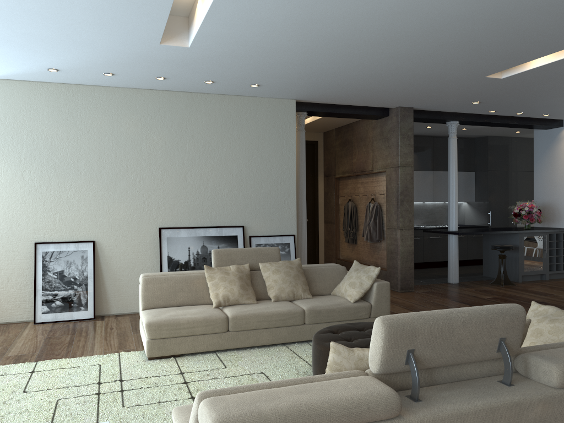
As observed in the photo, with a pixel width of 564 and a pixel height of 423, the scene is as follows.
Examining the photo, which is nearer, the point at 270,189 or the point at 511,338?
the point at 511,338

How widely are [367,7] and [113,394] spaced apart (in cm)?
357

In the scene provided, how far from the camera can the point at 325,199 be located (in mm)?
10558

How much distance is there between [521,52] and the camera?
16.7 feet

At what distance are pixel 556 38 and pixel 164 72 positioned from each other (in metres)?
4.14

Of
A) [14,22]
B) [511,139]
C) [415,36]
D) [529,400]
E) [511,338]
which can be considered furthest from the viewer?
[511,139]

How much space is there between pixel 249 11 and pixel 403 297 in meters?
5.06

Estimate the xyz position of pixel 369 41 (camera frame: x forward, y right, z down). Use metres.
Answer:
(4.71, 0.85, -1.64)

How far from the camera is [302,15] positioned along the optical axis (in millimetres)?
4041

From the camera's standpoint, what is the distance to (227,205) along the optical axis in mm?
6921

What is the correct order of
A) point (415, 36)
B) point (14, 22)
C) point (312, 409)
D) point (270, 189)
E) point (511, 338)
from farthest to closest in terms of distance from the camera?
point (270, 189)
point (415, 36)
point (14, 22)
point (511, 338)
point (312, 409)

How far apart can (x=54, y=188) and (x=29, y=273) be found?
1.10 m

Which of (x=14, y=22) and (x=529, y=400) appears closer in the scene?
(x=529, y=400)

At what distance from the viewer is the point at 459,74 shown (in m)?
5.92

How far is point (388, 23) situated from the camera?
13.9 ft

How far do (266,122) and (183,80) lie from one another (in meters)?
1.46

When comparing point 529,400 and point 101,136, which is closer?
point 529,400

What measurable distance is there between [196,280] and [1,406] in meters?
2.14

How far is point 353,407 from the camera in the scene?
1.82 m

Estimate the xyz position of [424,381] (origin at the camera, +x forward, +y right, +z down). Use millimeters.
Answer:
(2240, 656, 779)

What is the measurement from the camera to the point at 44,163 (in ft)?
20.1

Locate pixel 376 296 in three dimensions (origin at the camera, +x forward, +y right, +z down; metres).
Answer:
(5.22, 1.01, 0.90)

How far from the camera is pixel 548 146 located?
9.74m
